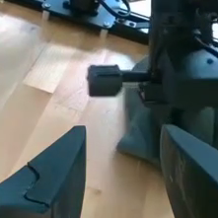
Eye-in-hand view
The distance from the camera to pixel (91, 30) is 57.3 centimeters.
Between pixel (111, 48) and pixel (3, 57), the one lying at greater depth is pixel (111, 48).
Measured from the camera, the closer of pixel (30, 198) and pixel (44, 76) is pixel (30, 198).
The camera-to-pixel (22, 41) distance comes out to 49.6 centimeters.
